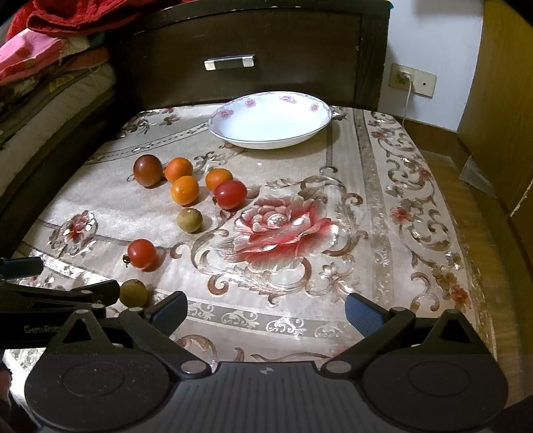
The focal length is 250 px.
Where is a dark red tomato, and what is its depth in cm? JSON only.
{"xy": [230, 193], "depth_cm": 24.0}
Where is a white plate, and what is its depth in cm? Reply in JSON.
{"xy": [267, 119], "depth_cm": 36.4}
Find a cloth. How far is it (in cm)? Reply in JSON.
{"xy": [361, 173], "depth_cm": 27.4}
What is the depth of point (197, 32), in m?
0.31
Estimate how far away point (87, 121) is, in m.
0.36
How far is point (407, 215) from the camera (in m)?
0.23
